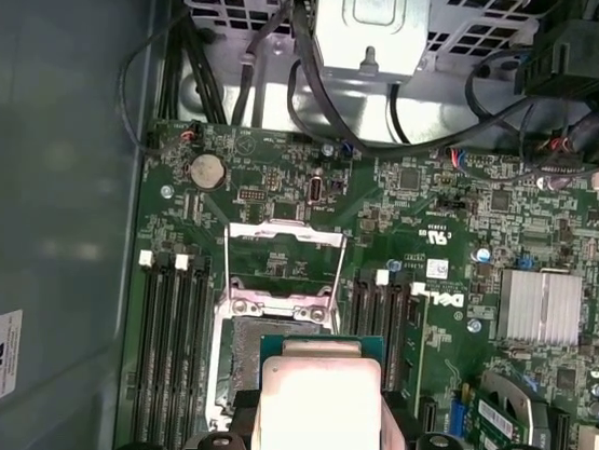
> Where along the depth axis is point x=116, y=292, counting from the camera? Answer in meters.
The distance from the camera to point x=116, y=292 is 0.242 meters.
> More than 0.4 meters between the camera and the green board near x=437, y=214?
No.
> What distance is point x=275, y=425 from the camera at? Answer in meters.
The distance between the camera and point x=275, y=425 comes out to 0.147 meters.
